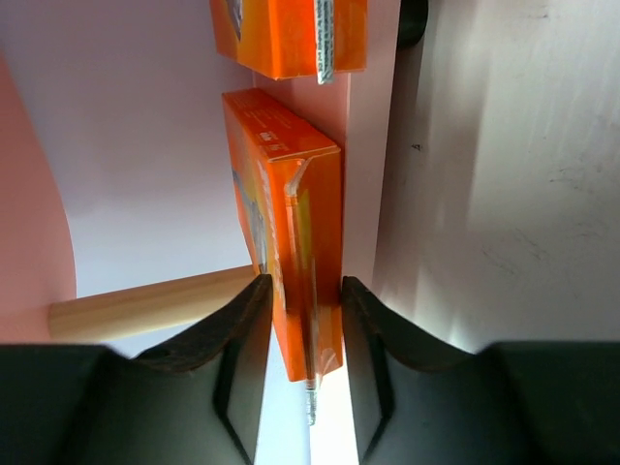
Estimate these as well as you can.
What's the camera depth reading for the spot at pixel (606, 325) (inches)? Leave out the unit.
Answer: 3.2
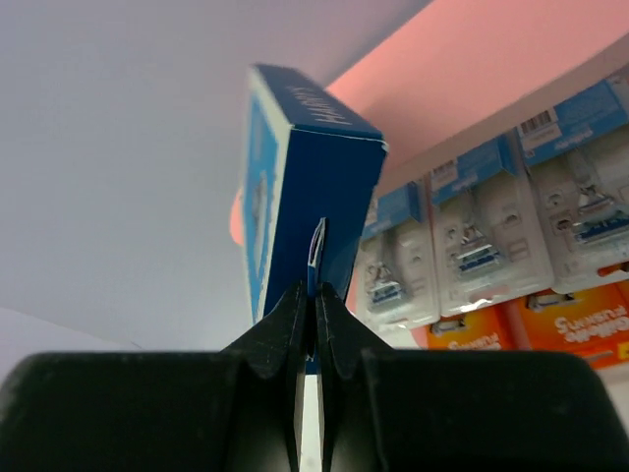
What's the camera depth reading for the spot at pixel (464, 125) (inches)? Leave out the unit.
Answer: 8.5
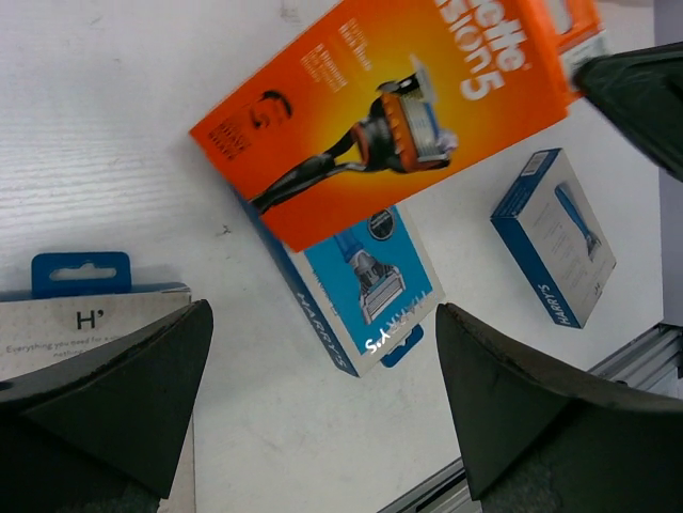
What's the camera depth reading for the spot at pixel (362, 65) (inches)? Leave out the unit.
Answer: 7.7
